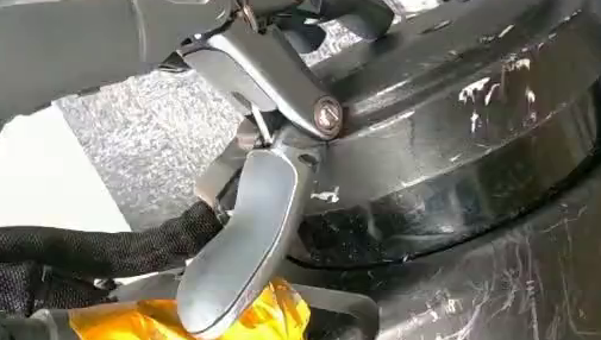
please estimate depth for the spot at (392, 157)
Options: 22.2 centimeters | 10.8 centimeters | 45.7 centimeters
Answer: 10.8 centimeters
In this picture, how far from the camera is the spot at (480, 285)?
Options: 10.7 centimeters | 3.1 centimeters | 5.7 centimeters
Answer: 10.7 centimeters
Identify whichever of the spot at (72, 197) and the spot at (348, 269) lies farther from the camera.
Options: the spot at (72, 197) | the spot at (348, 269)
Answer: the spot at (72, 197)
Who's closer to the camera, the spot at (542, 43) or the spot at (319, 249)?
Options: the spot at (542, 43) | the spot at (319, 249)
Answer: the spot at (542, 43)
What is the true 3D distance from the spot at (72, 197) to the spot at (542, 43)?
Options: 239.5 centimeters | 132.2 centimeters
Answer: 132.2 centimeters
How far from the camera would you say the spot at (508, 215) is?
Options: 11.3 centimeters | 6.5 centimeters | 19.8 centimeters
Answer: 11.3 centimeters
